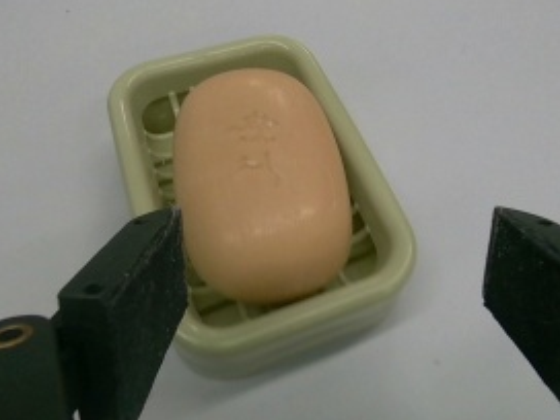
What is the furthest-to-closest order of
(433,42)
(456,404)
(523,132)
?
(433,42)
(523,132)
(456,404)

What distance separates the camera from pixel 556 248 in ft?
0.26

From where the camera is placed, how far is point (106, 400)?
2.77 inches

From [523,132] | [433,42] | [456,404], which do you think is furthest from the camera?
[433,42]

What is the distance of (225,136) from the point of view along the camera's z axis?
149 mm

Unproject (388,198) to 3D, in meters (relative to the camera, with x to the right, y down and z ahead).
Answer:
(0.037, -0.004, 0.151)

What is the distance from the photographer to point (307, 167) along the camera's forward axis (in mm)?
142

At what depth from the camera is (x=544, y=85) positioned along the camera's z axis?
0.727 ft

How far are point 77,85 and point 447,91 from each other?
7.13 inches

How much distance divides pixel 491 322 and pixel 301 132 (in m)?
0.10

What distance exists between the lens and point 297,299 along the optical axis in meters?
0.14

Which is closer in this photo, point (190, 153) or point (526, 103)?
point (190, 153)

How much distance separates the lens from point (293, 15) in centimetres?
24.4

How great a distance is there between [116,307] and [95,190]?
0.13 meters

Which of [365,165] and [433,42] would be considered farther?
[433,42]

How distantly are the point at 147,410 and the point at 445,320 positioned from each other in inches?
4.30

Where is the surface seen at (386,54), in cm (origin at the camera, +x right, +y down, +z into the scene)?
(5.5, -8.1, 23.0)

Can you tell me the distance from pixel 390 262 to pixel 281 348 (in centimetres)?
4.4

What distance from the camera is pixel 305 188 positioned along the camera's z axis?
0.455 ft

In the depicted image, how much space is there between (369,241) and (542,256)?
0.262ft

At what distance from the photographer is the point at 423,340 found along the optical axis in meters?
0.16

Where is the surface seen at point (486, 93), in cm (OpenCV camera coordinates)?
(10.2, -5.7, 21.8)
